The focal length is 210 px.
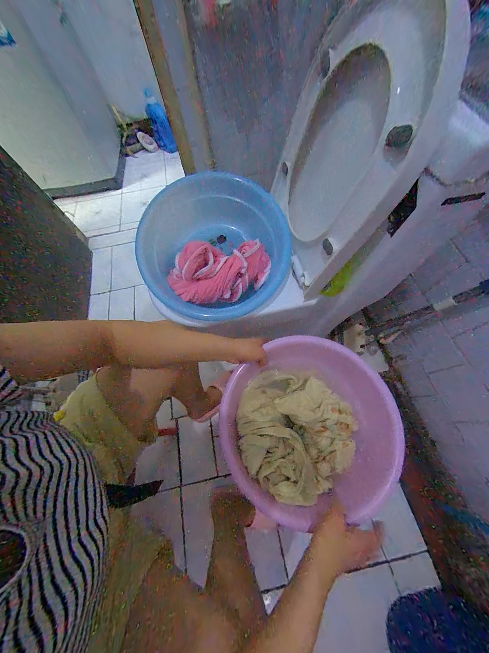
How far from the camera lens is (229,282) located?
0.530m

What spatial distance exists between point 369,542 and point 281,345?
335mm

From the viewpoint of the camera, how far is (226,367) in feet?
1.434

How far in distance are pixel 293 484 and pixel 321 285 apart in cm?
40.5

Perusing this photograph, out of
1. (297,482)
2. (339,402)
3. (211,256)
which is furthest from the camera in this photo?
(211,256)

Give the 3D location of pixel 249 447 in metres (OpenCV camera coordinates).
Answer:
(0.009, 0.237, 0.406)

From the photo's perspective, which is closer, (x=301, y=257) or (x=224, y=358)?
(x=224, y=358)

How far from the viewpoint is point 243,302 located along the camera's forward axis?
53.5 centimetres

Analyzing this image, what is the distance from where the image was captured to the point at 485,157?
0.855 ft

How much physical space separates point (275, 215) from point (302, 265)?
190mm

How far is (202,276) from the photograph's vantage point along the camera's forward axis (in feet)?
1.696

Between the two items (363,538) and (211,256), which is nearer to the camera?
(363,538)

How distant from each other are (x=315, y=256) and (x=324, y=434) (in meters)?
0.380

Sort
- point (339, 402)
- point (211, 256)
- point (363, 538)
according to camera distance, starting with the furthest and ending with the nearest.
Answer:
point (211, 256) → point (339, 402) → point (363, 538)

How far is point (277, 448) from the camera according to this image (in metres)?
0.401

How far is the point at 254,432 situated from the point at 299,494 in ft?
0.429

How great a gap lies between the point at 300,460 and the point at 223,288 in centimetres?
41.3

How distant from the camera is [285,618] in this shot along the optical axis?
262mm

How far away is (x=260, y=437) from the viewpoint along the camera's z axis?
15.96 inches

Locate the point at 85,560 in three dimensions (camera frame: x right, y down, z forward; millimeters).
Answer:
(-165, 242, 216)

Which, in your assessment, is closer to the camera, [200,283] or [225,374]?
[225,374]

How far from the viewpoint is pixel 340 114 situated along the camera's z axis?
36.5cm

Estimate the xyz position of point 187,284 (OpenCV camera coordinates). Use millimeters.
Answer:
(-143, -105, 520)
